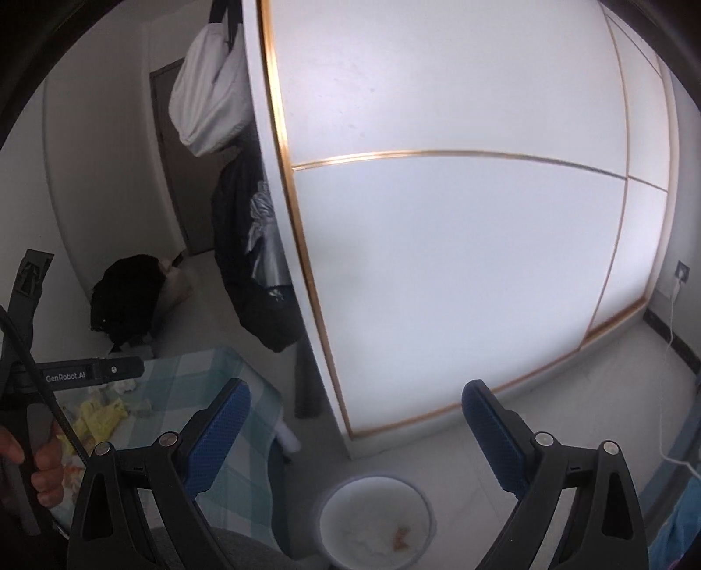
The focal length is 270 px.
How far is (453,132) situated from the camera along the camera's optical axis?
27.2 cm

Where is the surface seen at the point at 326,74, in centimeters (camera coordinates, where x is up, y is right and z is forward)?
(24.8, -3.4, 21.1)

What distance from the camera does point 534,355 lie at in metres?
0.578

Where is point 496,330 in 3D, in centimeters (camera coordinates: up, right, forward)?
(-5.1, 27.2, 48.0)

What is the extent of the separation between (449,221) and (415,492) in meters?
0.427

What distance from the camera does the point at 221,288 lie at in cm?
158.1

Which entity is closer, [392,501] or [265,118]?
[265,118]

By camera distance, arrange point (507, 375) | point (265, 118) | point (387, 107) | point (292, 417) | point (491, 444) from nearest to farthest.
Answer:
point (491, 444) → point (265, 118) → point (387, 107) → point (507, 375) → point (292, 417)

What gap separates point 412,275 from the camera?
37.2cm

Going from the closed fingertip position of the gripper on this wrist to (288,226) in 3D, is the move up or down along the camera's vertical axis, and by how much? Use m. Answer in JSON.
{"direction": "up", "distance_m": 0.126}

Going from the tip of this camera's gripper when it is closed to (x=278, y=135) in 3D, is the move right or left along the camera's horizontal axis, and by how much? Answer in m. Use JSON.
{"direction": "left", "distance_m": 0.085}

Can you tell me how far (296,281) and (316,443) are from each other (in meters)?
0.539

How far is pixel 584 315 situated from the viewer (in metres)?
0.559

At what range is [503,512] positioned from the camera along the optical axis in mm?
420

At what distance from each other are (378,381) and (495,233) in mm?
321

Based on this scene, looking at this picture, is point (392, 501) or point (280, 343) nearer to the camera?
point (392, 501)

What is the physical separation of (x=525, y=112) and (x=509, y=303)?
33.7cm

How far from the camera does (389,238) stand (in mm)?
334

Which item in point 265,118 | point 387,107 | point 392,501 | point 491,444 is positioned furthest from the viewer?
point 392,501

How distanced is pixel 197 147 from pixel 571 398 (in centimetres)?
116.2

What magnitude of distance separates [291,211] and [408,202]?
0.468 ft

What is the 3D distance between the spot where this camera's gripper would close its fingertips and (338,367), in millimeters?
315

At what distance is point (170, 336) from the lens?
1.208m

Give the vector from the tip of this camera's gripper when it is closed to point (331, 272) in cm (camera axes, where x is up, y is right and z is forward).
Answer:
(7.8, -3.5, 21.3)

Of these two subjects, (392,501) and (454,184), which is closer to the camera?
(454,184)

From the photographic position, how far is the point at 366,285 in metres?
0.363

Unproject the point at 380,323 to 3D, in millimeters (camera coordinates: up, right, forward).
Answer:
(-28, 34, 405)
